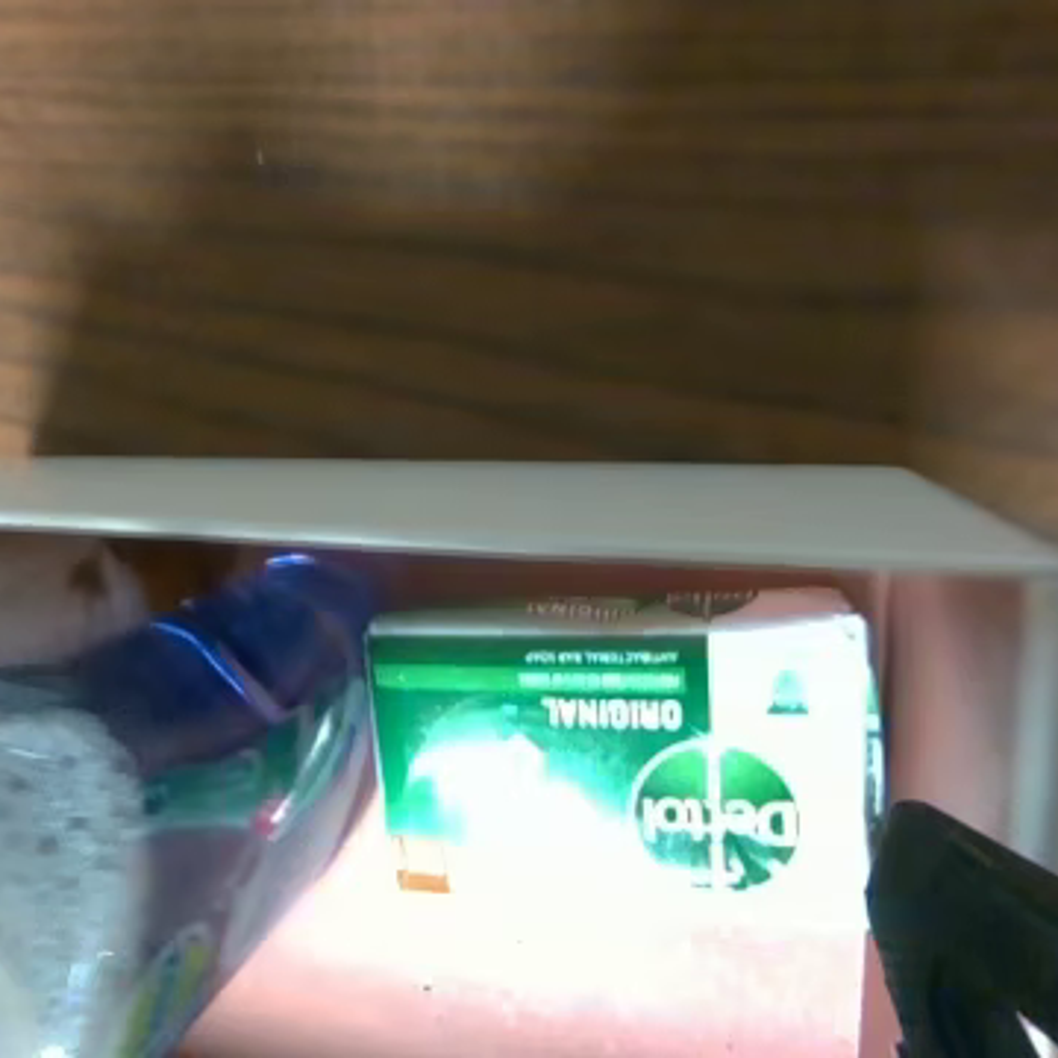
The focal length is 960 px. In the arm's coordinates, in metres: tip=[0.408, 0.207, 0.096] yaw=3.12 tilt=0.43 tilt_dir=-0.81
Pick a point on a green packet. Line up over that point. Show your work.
Green packet: at (627, 739)
Going straight down, the gripper lands at: (530, 678)
Gap right in the image ≈ 0.017 m
Gap up in the image ≈ -0.010 m
Image right, in the arm's axes = (cos(yaw), sin(yaw)) = (cos(3.12), sin(3.12)) = (-1.000, 0.022)
Image up, in the arm's axes = (-sin(yaw), cos(yaw)) = (-0.022, -1.000)
Move = gap right × image right + gap up × image up = 0.017 × (-1.000, 0.022) + (-0.010) × (-0.022, -1.000) = (-0.017, 0.010) m
Goal = tip + move = (0.408, 0.207) + (-0.017, 0.010) = (0.391, 0.217) m
Distance to move = √((-0.017)² + 0.010²) = 0.01972 m
Already lined up (within 0.02 m)? 0.01972 < 0.02, so yes
